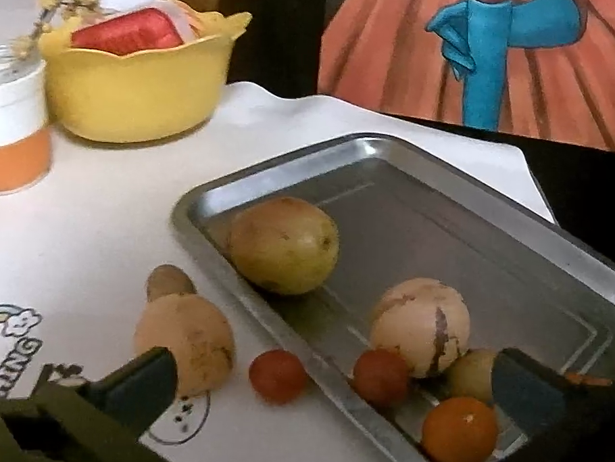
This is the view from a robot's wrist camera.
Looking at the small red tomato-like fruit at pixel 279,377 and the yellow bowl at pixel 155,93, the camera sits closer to the small red tomato-like fruit.
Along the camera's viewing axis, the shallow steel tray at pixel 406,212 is 35.2 cm out.
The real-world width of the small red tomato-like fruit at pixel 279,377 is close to 2.4 cm.
